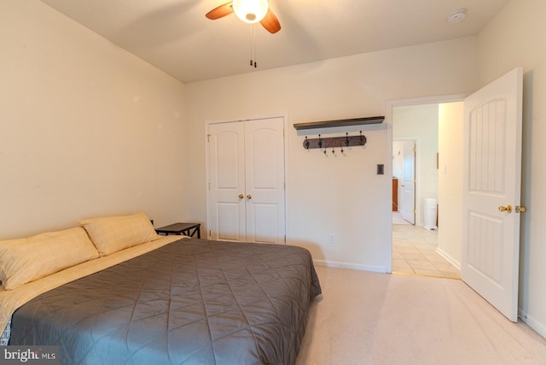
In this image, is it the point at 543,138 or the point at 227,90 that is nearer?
the point at 543,138

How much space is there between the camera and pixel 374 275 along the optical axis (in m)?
2.83

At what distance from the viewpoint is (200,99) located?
368 centimetres

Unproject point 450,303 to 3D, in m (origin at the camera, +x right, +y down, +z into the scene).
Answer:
(1.71, 1.16, 2.20)

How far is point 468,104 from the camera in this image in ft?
8.11

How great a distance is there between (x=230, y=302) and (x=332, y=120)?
2512 mm

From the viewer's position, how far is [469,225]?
2.44 meters

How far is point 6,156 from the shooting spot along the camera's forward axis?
178cm

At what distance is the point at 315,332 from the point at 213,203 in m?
2.44

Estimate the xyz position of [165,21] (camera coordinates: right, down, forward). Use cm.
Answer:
(-107, -160, 228)

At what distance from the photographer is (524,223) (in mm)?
1937

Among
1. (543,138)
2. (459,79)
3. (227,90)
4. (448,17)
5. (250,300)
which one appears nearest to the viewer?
(250,300)

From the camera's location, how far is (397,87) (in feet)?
9.26

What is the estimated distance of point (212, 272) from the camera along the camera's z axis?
1.69 metres

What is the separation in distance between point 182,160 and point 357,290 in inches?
121

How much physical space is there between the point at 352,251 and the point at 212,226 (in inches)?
85.5

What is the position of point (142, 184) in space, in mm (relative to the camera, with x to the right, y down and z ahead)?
(-1697, 22, 2955)

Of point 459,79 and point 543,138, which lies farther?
point 459,79

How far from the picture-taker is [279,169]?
332 cm

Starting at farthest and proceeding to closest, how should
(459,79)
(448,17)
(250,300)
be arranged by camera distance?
(459,79), (448,17), (250,300)

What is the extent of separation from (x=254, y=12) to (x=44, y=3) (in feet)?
6.42

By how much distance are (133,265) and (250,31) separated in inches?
99.0

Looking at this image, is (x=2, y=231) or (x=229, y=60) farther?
(x=229, y=60)
